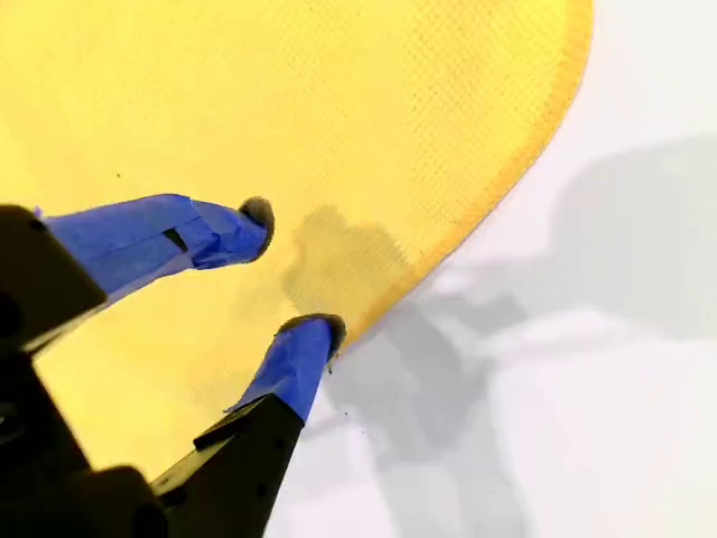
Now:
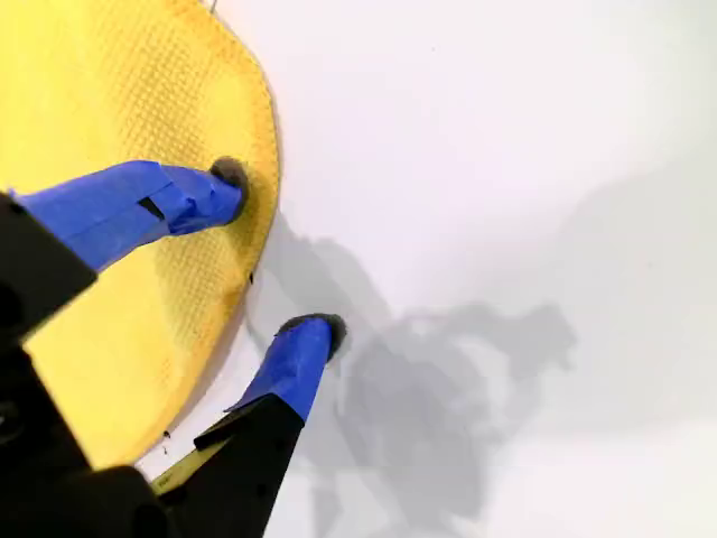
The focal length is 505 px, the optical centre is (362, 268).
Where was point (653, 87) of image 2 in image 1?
out of view
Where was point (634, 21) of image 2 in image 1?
out of view
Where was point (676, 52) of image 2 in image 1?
out of view
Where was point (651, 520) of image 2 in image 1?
out of view
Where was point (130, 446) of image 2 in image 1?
hidden
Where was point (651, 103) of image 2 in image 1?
out of view
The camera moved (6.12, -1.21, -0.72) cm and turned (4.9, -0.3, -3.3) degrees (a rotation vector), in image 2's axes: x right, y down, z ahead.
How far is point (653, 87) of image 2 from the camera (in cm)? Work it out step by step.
Same point in image 1: out of view, so can't triangulate
Estimated depth ≈ 11.9 cm
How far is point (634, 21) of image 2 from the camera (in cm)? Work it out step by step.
Same point in image 1: out of view, so can't triangulate
Estimated depth ≈ 11.8 cm
